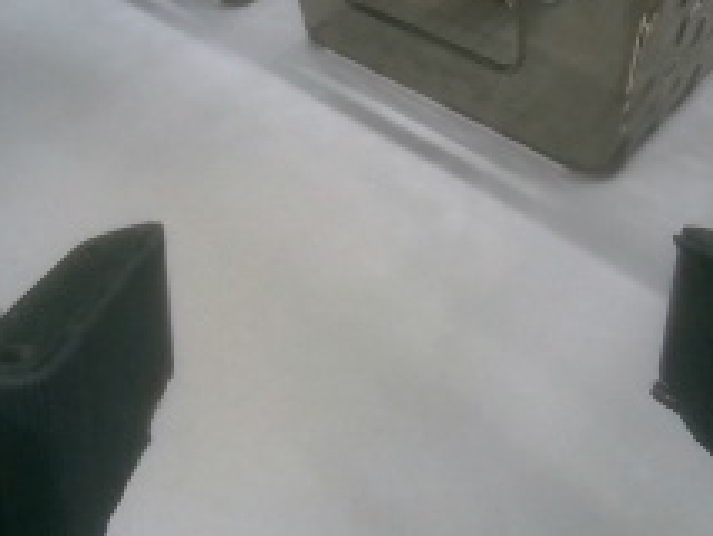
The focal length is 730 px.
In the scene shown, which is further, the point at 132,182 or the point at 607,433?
the point at 132,182

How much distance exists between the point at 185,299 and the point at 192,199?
4.5cm

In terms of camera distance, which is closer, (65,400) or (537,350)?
(65,400)

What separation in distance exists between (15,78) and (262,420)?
21.8 cm

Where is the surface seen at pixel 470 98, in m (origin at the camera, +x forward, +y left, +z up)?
(0.257, -0.041, 0.061)

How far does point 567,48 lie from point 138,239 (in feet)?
0.529

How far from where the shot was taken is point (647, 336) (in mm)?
206

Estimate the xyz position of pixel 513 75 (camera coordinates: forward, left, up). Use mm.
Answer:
(233, -51, 63)

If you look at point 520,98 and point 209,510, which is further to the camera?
point 520,98

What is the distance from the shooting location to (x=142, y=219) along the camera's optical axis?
0.856 feet

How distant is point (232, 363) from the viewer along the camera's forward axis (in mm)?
219

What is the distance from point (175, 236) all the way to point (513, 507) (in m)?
0.142

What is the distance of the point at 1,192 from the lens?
279 millimetres

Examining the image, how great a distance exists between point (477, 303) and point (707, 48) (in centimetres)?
12.5

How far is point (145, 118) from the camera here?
295 millimetres

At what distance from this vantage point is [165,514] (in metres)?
0.194

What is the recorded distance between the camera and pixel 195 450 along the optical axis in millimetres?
204

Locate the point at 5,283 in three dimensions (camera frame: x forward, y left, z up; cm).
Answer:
(25.1, 12.2, -0.5)

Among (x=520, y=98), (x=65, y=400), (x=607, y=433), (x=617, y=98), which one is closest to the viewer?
(x=65, y=400)

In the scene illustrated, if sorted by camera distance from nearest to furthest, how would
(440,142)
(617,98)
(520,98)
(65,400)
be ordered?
(65,400)
(617,98)
(520,98)
(440,142)

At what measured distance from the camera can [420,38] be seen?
0.253 m

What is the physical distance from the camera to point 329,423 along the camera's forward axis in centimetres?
20.4

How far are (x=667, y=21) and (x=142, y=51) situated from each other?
8.83 inches
